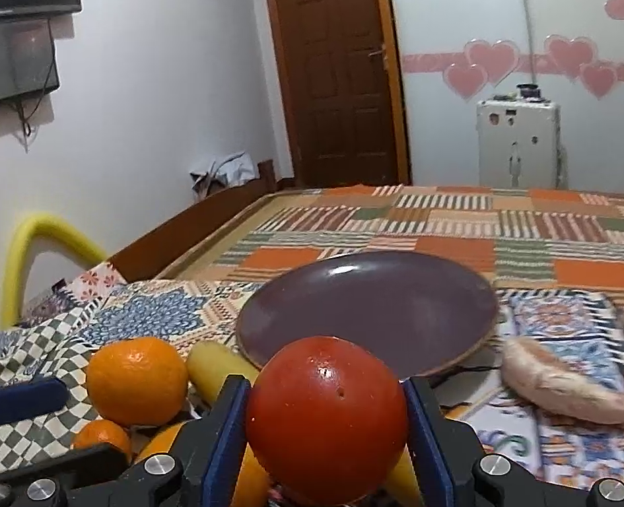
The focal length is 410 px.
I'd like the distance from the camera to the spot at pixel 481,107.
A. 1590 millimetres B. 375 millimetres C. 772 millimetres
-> A.
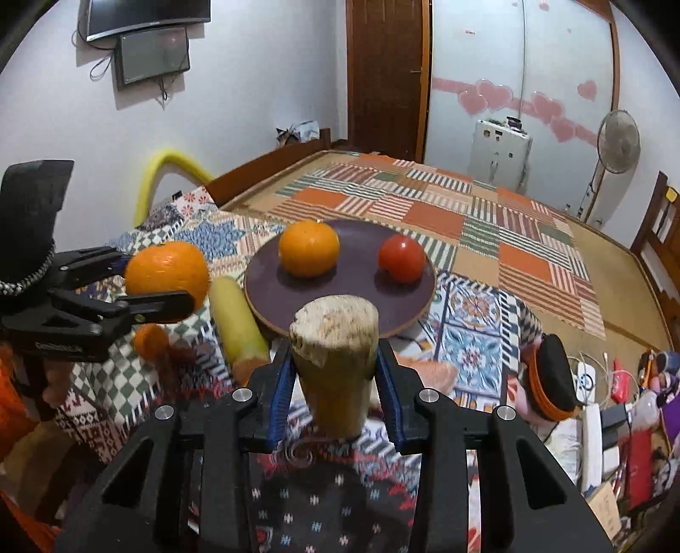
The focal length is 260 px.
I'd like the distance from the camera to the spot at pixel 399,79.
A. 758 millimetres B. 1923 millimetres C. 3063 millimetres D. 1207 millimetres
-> B.
